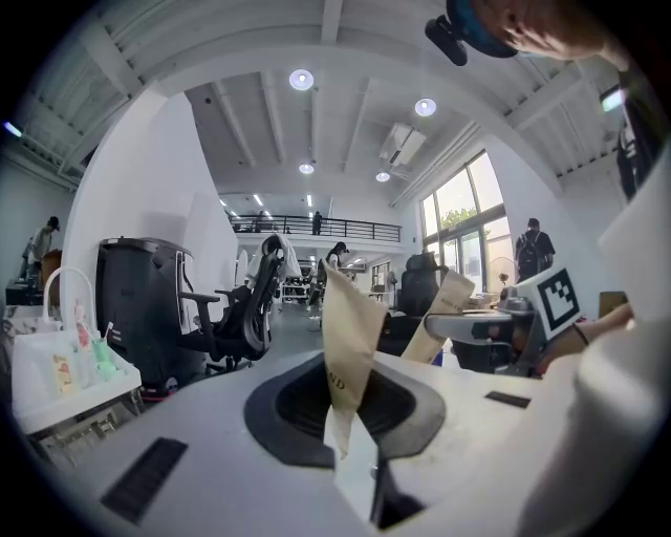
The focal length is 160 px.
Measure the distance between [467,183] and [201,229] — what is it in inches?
240.49

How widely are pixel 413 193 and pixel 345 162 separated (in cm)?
294.1

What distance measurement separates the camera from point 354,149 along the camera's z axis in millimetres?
4996

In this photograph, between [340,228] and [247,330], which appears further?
[340,228]

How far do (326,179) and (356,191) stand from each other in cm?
138.6

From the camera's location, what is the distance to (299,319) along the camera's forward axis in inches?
141.34

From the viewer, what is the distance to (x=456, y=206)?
3.984 metres

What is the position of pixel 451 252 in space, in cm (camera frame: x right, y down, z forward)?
(354.0, -52.1, 432.0)

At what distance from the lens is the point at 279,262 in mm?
1105

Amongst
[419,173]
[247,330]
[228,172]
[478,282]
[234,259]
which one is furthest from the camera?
[228,172]

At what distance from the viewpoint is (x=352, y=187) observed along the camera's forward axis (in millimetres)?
6335

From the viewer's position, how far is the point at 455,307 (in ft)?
0.568

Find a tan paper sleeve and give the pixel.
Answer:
(351,336)

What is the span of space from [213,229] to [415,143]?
233.20 inches

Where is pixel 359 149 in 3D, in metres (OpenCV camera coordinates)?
(0.772, -4.388, 4.972)

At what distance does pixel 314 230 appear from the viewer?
6.231 m

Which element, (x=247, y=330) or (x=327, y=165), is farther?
(x=327, y=165)

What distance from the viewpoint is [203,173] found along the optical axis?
7.349 feet
